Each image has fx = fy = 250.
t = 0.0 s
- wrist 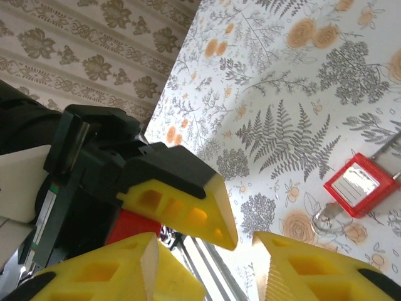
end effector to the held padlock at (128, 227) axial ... 0.8 inches
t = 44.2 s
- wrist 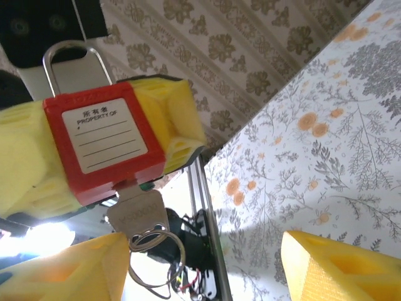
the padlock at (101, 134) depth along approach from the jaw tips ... 0.8 inches
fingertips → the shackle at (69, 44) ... 5.3 inches
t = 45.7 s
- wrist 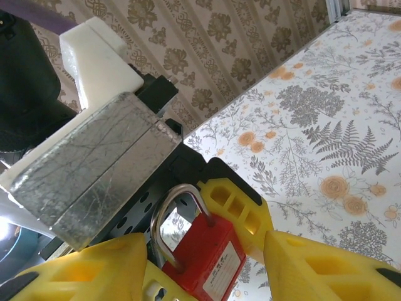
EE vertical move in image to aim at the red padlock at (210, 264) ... down
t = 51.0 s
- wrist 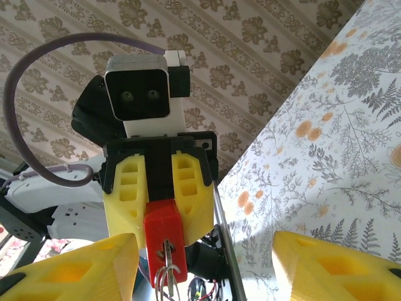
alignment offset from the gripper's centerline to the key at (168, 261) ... left: 0.7 inches, then down: 1.4 inches
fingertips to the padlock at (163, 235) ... 1.7 inches
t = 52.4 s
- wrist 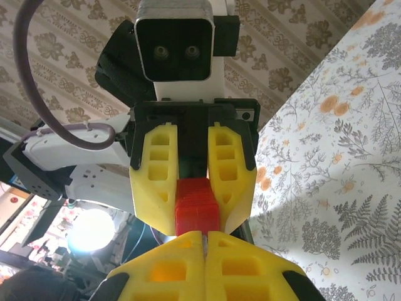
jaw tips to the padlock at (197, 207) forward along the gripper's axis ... 0.8 inches
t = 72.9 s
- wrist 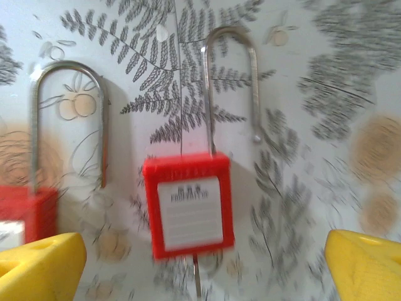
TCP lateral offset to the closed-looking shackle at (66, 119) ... left: 2.5 inches
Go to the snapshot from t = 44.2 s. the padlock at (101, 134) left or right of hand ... left
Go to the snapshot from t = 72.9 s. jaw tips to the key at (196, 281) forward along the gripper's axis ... 1.0 inches
